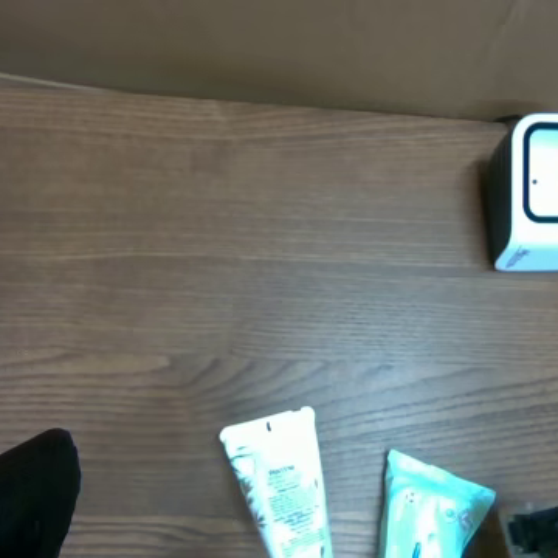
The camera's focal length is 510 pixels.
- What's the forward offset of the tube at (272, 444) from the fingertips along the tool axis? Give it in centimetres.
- 22 centimetres
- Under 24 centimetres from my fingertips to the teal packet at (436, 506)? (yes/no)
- no
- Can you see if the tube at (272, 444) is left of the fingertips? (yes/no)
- yes
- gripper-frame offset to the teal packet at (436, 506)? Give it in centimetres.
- 8 centimetres right, then 25 centimetres down, then 20 centimetres forward
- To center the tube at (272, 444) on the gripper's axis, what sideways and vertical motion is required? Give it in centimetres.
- 5 centimetres left, then 21 centimetres down
